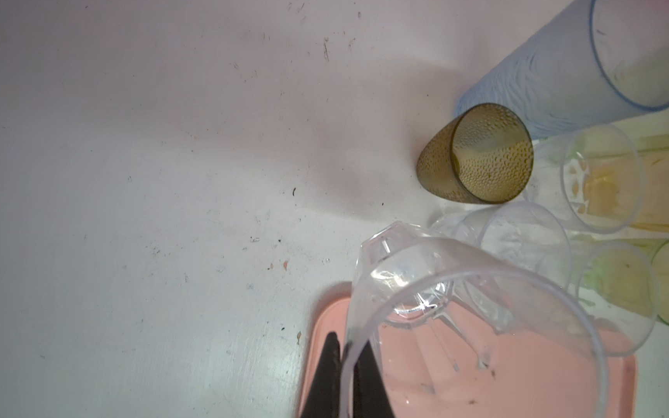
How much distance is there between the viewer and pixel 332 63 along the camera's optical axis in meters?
0.256

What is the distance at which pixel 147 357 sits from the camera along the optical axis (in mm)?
227

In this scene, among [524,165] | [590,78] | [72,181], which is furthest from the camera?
[72,181]

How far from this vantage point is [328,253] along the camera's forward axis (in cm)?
25.2

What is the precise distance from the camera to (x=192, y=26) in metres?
0.237

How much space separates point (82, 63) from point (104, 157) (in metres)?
0.076

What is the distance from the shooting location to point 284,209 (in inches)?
9.70

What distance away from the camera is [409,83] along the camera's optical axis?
0.879 ft

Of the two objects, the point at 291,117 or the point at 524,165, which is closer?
the point at 524,165

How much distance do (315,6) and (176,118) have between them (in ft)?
0.543

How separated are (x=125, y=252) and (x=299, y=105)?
0.629 ft

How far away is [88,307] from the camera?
221 mm

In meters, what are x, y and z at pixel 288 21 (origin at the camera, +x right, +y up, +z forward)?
(-0.044, 0.170, 0.250)

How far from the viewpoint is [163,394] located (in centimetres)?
22.9

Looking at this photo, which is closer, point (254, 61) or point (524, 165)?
point (524, 165)

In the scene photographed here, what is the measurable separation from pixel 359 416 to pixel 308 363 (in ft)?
0.671

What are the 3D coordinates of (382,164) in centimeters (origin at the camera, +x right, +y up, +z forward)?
(4.9, 4.3, 26.2)

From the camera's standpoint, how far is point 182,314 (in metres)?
0.232

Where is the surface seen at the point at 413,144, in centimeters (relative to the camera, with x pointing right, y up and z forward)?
(8.3, 6.3, 26.7)

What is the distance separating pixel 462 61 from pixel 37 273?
1.410ft

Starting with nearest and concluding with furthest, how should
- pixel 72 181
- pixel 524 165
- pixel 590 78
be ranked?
pixel 590 78
pixel 524 165
pixel 72 181

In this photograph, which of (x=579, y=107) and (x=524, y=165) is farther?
(x=524, y=165)

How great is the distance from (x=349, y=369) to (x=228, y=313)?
0.196 meters
